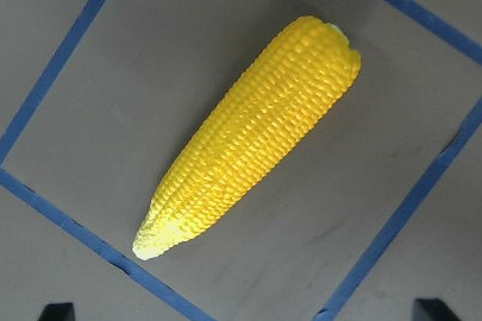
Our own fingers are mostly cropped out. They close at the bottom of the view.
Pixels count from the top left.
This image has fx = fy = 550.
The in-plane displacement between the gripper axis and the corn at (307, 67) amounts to 0.048 meters to the right and 0.069 meters up.
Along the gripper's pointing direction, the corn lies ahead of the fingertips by 0.148 meters.
